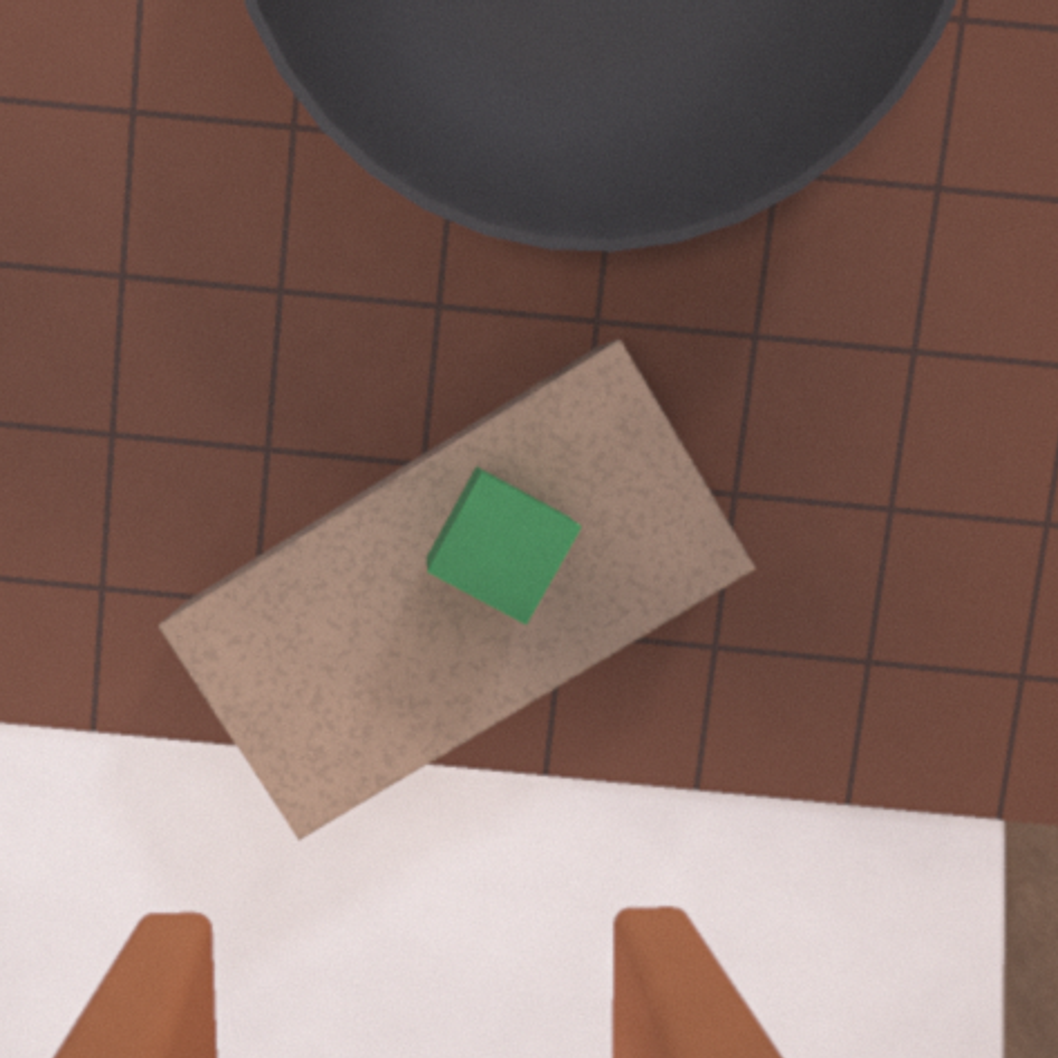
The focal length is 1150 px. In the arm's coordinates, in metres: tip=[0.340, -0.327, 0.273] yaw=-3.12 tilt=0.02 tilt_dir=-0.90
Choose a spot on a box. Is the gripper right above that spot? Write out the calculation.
Box: at (421, 656)
Going straight down, the gripper lands at: (415, 643)
Gap right in the picture ≈ 0.002 m
Gap up in the picture ≈ -0.004 m
Picture right, in the arm's axes = (cos(yaw), sin(yaw)) = (cos(-3.12), sin(-3.12)) = (-1.000, -0.022)
Picture up, in the arm's axes = (-sin(yaw), cos(yaw)) = (0.022, -1.000)
Move = gap right × picture right + gap up × picture up = 0.002 × (-1.000, -0.022) + (-0.004) × (0.022, -1.000) = (-0.002, 0.004) m
New position = tip + move = (0.340, -0.327) + (-0.002, 0.004) = (0.338, -0.323) m
Distance to move = √((-0.002)² + 0.004²) = 0.004 m
Lined up (within 0.02 m)? 0.004 < 0.02, so yes
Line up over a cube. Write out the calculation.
Cube: at (502, 546)
Going straight down, the gripper lands at: (415, 643)
Gap right in the picture ≈ 0.023 m
Gap up in the picture ≈ 0.031 m
Picture right, in the arm's axes = (cos(yaw), sin(yaw)) = (cos(-3.12), sin(-3.12)) = (-1.000, -0.022)
Picture up, in the arm's axes = (-sin(yaw), cos(yaw)) = (0.022, -1.000)
Move = gap right × picture right + gap up × picture up = 0.023 × (-1.000, -0.022) + 0.031 × (0.022, -1.000) = (-0.022, -0.032) m
New position = tip + move = (0.340, -0.327) + (-0.022, -0.032) = (0.318, -0.359) m
Distance to move = √((-0.022)² + (-0.032)²) = 0.039 m
Lined up before moving (within 0.02 m)? 0.039 ≥ 0.02, so no
